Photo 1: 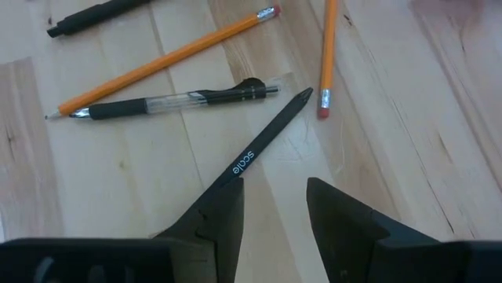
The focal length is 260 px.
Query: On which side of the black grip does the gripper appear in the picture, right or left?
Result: right
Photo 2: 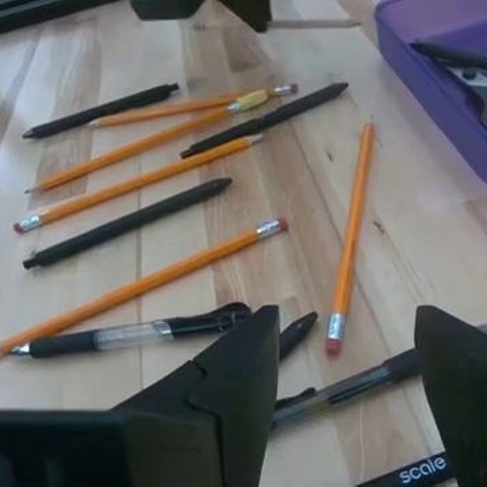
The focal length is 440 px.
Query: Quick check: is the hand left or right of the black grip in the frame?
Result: right
